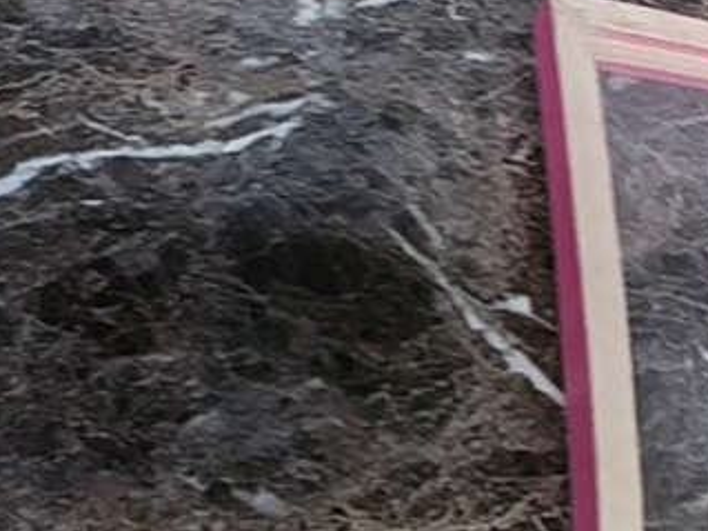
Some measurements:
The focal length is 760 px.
The point at [211, 498] is how far from the camera? [inches] Leave out the unit.

8.1

Is the point at [484, 523] nearer than 12 inches to the camera or not?

yep

What's the depth of the point at [207, 112] in this frame? [inches] Leave out the unit.

9.6

Is the point at [578, 509] nearer to the camera than the point at [504, 123], or the other way round?

point at [578, 509]

Tell me the distance from the viewpoint to the point at [340, 398]. [inches] Leave out the unit.

8.7

If I drew a straight line from the point at [504, 123] to the point at [484, 523], how long would it be? [inches] Leave out the unit.

5.3

Say how far the point at [340, 398] is from the point at [207, 112]. [inches] Leave out the unit.

4.0

